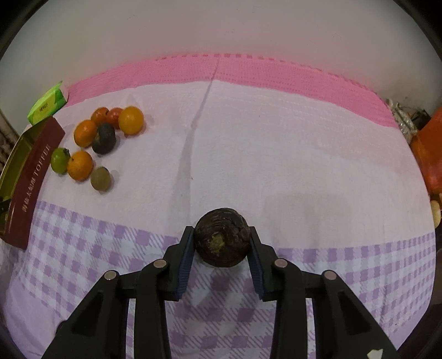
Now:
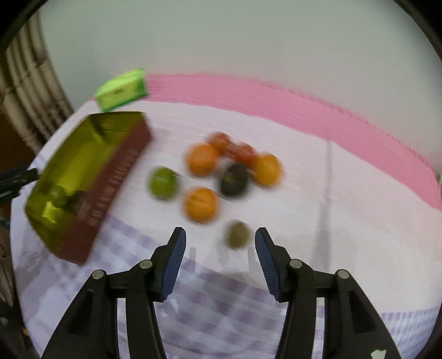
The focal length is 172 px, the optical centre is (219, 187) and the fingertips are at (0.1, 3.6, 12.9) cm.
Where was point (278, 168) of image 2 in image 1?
[142, 116]
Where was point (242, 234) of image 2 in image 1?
[102, 176]
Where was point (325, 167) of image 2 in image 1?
[200, 101]
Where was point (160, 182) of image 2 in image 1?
[55, 159]
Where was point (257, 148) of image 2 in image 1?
[124, 108]
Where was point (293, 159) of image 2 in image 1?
[166, 105]
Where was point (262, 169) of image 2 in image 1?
[121, 120]
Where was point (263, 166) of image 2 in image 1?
[124, 119]
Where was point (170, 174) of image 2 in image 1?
[63, 151]
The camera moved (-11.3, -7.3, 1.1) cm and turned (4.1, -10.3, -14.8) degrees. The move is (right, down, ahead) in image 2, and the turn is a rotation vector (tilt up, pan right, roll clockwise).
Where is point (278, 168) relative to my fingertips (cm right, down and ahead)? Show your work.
Match in image 1: (142, 116)
Lens distortion: too large to triangulate
Depth ≈ 18.5 cm
Right of the camera ≈ 6.7 cm
Down from the camera ≈ -2.2 cm
From the fingertips = (right, down, depth) - fingertips = (6.7, -2.2, 18.5) - (0.1, 3.6, 12.9) = (6.6, -5.8, 5.6) cm
Between the fingers? no
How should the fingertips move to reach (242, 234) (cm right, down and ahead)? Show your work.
Match in image 1: (102, 176)
Lens distortion: too large to triangulate
Depth ≈ 15.4 cm
Right of the camera ≈ 2.1 cm
Down from the camera ≈ 4.4 cm
From the fingertips = (right, down, depth) - fingertips = (2.1, 4.4, 15.4) - (0.1, 3.6, 12.9) = (2.0, 0.8, 2.5) cm
Between the fingers? no
